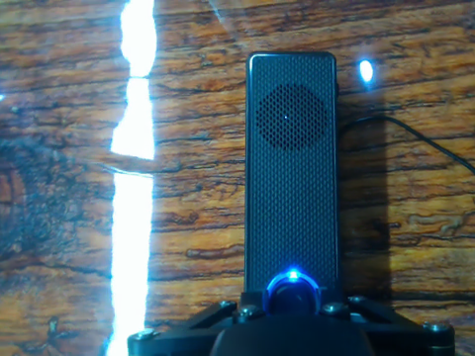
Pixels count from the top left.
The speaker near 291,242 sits 26.9 centimetres from the camera.
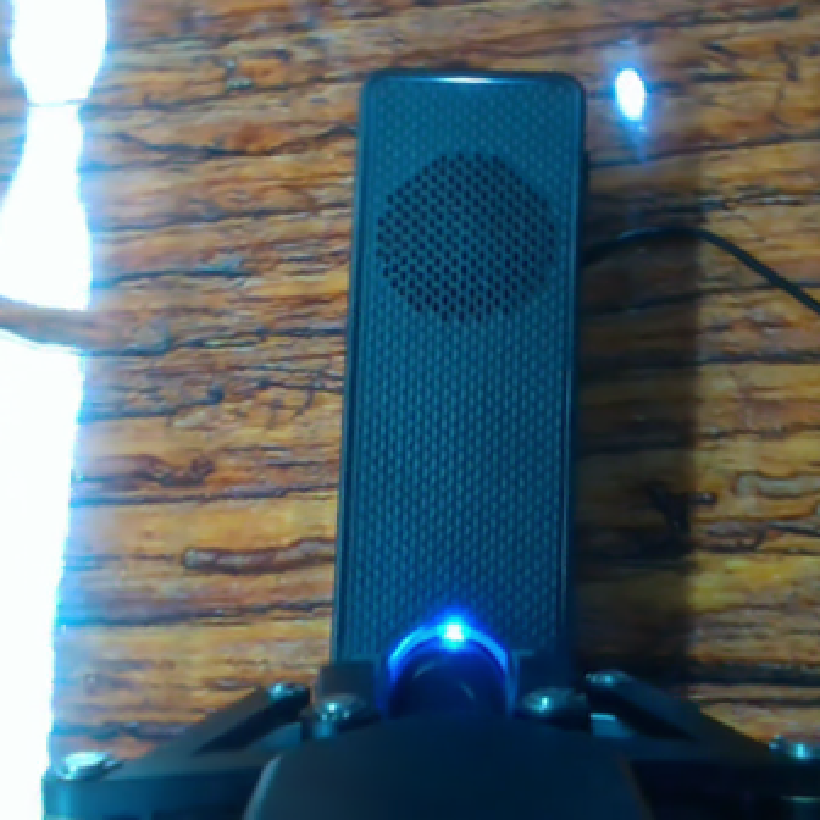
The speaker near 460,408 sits 26.9 centimetres from the camera.
